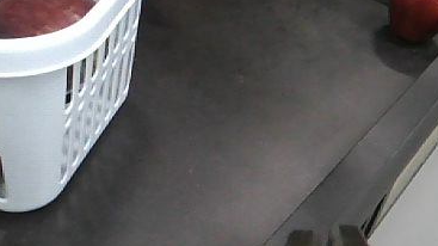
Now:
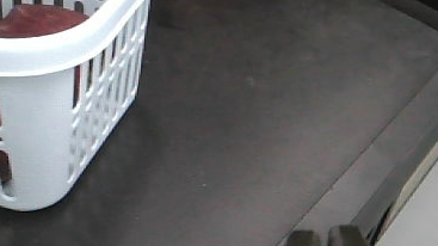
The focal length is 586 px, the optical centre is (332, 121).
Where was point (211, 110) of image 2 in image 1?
[203, 108]
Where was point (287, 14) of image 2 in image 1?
[278, 12]
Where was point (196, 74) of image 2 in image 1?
[187, 72]
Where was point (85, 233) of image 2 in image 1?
[77, 232]
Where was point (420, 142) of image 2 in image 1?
[410, 140]
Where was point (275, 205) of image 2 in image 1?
[266, 203]
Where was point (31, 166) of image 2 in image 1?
[23, 166]
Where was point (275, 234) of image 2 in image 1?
[266, 232]
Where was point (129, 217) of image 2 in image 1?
[121, 216]
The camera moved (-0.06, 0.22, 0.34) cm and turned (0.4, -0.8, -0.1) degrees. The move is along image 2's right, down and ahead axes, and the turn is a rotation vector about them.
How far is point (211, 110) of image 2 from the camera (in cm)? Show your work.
Match in image 1: (203, 108)
Lens distortion: small
Corrected for the turn = (203, 108) rotated by (-0.4, 0.8, 0.1) degrees = (212, 112)
Parallax in y = 112 − 110 = 2 px, too small to triangulate
Depth by eye ≈ 51.3 cm
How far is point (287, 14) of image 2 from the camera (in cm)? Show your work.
Match in image 1: (278, 12)
Lens distortion: small
Corrected for the turn = (278, 12) rotated by (-0.4, 0.8, 0.1) degrees = (286, 16)
Parallax in y = 16 − 14 = 2 px, too small to triangulate
Depth by eye ≈ 66.1 cm
